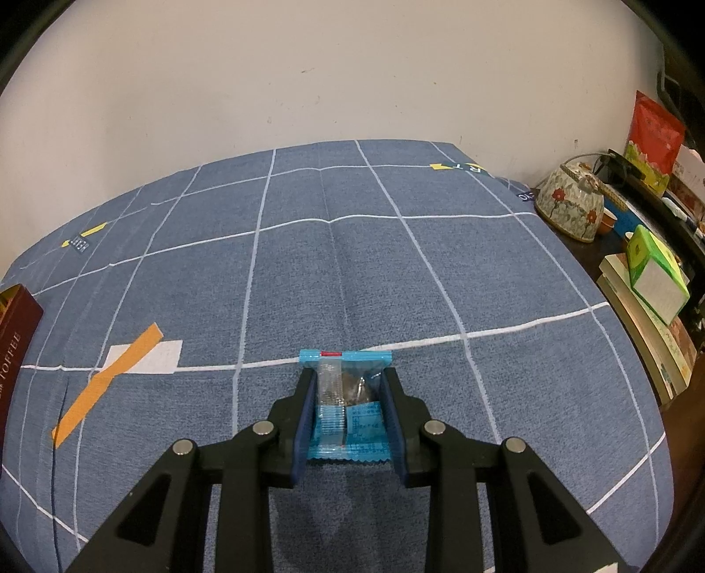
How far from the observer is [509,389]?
0.120 metres

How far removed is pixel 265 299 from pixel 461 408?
12.9cm

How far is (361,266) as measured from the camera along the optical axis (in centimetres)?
18.2

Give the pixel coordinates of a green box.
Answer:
(657, 282)

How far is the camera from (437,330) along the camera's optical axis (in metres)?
0.147

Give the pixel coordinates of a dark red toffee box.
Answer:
(15,344)

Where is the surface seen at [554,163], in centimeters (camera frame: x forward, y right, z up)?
(40.6, 45.9, 31.3)

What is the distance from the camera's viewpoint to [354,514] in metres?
0.088

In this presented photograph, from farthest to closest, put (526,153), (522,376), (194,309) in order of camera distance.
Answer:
(526,153) → (194,309) → (522,376)

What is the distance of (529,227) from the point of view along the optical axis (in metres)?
0.215

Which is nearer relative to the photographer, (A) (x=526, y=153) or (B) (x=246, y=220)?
(B) (x=246, y=220)

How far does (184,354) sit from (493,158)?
1.825ft

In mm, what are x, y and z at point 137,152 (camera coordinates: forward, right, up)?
(305, -363, 264)

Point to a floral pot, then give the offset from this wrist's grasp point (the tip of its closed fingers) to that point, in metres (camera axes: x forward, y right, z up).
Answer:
(570, 205), offset (0.174, 0.359, 0.197)

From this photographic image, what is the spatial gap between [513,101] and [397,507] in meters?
0.582

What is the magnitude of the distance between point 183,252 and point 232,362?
13.2cm

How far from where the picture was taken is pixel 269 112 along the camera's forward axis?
1.055ft

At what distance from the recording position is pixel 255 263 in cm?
18.9

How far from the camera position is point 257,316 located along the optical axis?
15.7 cm

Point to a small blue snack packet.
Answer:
(353, 409)

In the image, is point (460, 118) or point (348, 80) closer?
point (348, 80)
